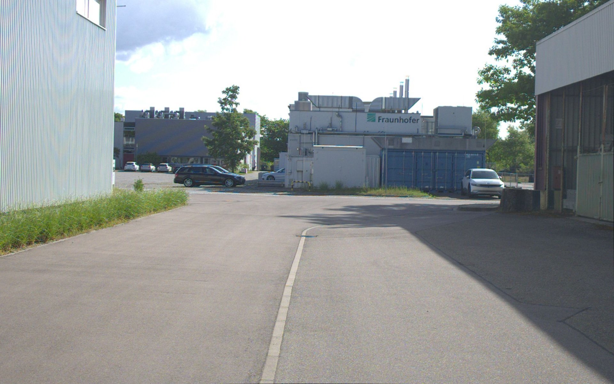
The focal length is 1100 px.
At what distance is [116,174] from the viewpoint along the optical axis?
3643 cm

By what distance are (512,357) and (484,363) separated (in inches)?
13.0

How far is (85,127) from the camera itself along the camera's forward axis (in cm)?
3161

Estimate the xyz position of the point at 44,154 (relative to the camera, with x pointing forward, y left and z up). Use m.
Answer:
(27.20, 6.47, 0.83)

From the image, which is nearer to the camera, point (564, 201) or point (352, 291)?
point (352, 291)

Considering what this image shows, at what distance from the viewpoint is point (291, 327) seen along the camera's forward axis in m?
10.6

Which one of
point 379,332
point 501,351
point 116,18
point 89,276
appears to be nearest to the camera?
point 501,351

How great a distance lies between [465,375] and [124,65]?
100 ft

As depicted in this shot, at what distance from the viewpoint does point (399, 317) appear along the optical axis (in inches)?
441

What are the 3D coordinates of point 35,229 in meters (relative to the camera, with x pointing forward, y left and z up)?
(17.21, 4.23, -0.64)

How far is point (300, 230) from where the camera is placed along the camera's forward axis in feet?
87.7

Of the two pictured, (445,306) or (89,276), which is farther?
(89,276)

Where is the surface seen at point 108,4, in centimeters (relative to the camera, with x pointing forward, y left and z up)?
(3536, 632, 589)

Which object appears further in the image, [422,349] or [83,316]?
[83,316]

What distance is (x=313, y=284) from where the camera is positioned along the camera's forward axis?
1431 cm

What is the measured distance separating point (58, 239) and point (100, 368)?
10.9 metres

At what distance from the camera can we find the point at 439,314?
11.3m

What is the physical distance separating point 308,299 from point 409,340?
3.14 metres

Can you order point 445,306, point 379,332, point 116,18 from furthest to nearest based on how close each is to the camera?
point 116,18
point 445,306
point 379,332

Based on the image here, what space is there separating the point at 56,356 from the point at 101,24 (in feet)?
85.7

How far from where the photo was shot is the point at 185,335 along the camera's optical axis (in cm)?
973

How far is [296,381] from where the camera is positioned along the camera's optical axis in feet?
26.3

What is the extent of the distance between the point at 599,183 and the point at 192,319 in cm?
2190
